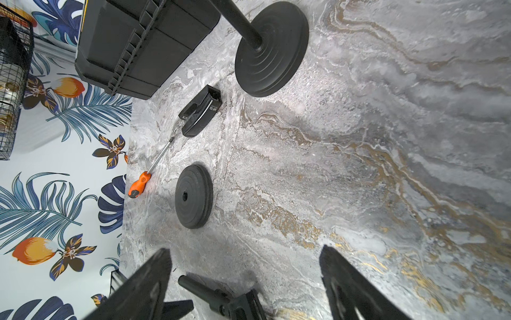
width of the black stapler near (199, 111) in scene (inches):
2.1
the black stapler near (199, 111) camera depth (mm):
316
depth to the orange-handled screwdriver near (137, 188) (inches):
20.3
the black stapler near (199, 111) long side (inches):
4.1
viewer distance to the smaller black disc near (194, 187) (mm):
318
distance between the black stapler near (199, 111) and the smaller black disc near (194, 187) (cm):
12.5
